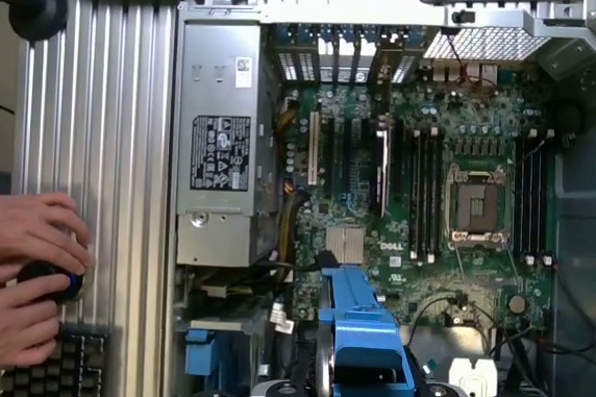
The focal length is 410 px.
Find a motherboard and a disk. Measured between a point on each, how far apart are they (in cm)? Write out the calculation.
Motherboard: at (443, 184), depth ~ 49.1 cm
Disk: at (359, 330), depth ~ 11.0 cm
Difference across the image ~ 14.9 cm
Depth difference = 49.1 - 11.0 = 38.1 cm
Distance = sqrt(difference across the image**2 + depth difference**2) = sqrt(14.9**2 + 38.1**2) = 40.9 cm
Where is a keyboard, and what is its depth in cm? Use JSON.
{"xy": [47, 394], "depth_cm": 49.3}
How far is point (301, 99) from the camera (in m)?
0.501
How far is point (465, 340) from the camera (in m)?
0.501
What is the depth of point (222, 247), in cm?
35.3
